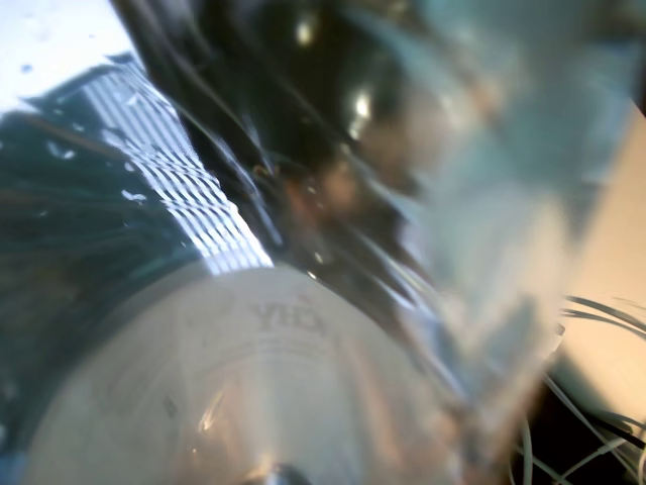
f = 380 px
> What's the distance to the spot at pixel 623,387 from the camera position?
Around 25.8 centimeters.
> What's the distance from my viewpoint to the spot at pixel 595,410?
Around 28.0 centimeters.
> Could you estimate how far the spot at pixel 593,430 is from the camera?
Around 28.5 centimeters.
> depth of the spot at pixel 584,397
Around 28.3 centimeters.
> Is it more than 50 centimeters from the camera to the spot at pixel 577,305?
No.
